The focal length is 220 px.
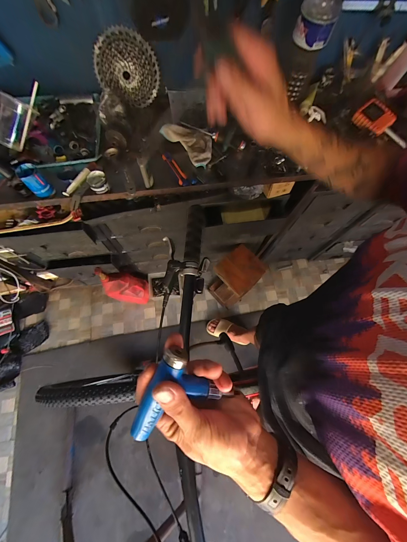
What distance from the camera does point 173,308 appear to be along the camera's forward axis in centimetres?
144.5

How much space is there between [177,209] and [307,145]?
1.815ft

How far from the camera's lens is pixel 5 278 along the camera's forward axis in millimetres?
1198

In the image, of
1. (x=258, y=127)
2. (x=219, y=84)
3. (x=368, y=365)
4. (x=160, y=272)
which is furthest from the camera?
(x=160, y=272)

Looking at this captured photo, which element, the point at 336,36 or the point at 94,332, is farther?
the point at 94,332

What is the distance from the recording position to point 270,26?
0.674 meters

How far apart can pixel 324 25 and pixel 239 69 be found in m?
0.633

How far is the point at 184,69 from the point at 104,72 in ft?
0.938

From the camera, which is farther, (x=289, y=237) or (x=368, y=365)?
(x=289, y=237)

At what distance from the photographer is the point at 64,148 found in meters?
0.692

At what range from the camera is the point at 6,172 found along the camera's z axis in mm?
629

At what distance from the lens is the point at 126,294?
1.272 m

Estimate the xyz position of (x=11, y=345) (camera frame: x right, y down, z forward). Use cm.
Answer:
(-110.2, 42.9, 129.0)

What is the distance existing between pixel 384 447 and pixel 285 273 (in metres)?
1.478

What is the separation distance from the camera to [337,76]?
2.625ft

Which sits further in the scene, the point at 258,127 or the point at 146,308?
the point at 146,308

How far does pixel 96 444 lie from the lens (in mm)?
1248

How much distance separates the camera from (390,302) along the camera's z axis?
222mm

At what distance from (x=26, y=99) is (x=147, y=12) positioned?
46.3 centimetres

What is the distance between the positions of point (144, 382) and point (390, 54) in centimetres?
120.3

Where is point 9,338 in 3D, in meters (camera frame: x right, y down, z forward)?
(-1.122, 0.392, 1.298)

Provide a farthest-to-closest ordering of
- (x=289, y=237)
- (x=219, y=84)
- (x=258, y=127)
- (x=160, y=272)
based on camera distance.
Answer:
1. (x=160, y=272)
2. (x=289, y=237)
3. (x=258, y=127)
4. (x=219, y=84)

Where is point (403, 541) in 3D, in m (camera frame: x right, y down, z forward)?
(0.155, 0.210, 0.174)
